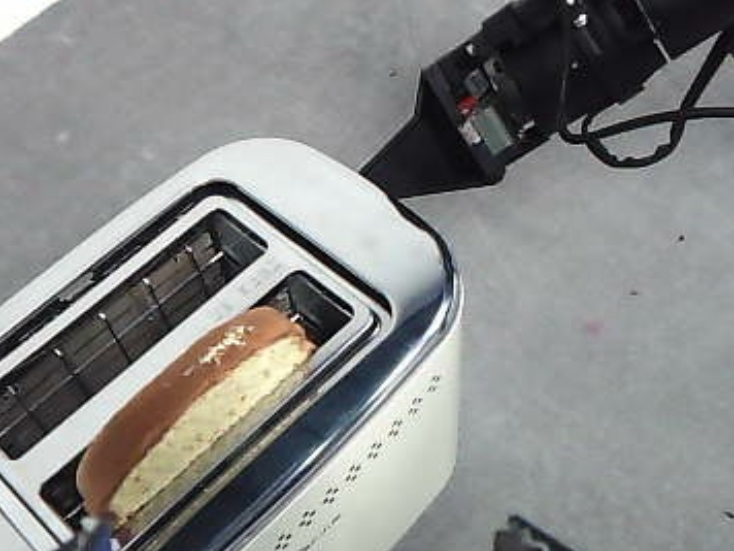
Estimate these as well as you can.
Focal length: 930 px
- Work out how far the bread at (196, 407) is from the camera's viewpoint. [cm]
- The bread at (196, 407) sits about 31.4 cm away.
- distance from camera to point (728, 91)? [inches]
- About 27.0 in from the camera.
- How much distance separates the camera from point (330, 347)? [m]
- That's 0.372 m.
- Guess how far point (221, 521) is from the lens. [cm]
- Somewhere near 33.1 cm.
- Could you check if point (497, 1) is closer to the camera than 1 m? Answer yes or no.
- yes
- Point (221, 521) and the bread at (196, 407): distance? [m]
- About 0.047 m, straight-line.
